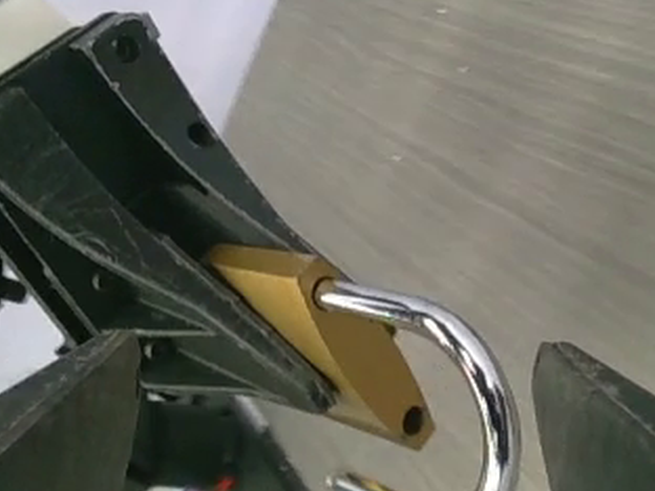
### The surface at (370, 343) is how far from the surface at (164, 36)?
Around 0.634 meters.

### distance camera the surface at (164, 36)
Roughly 0.785 meters from the viewpoint.

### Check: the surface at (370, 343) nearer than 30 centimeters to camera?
yes

